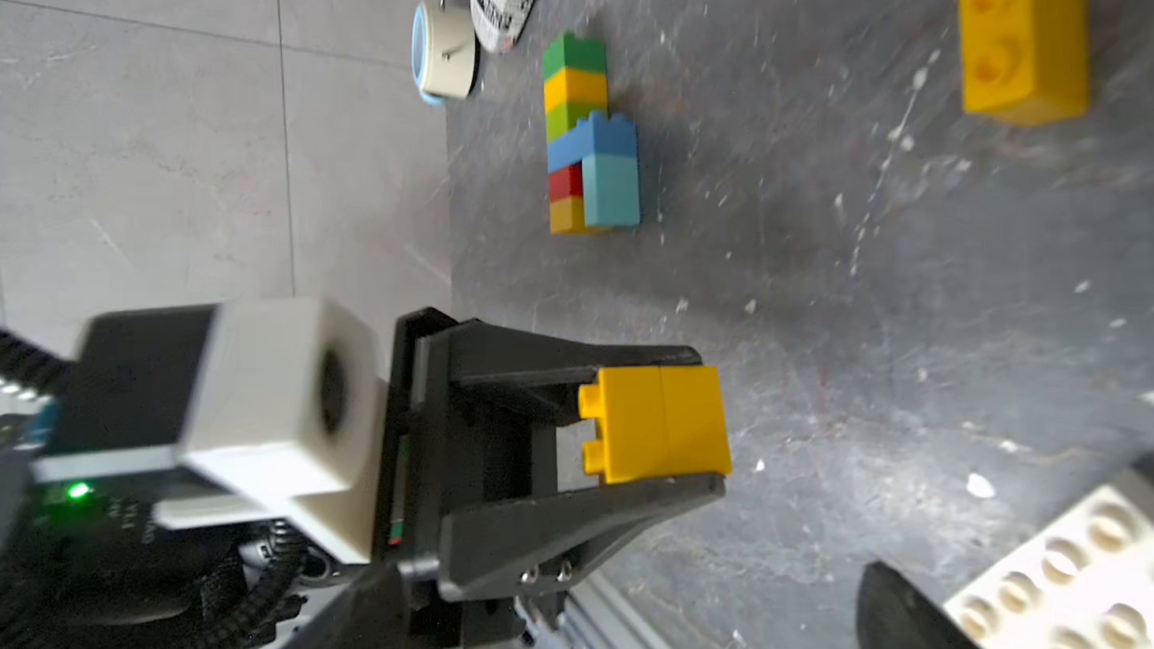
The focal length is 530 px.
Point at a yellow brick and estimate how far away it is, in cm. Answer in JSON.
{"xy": [657, 425], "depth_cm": 16.2}
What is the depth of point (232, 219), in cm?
60.5
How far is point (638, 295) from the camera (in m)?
0.34
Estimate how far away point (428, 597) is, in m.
0.16
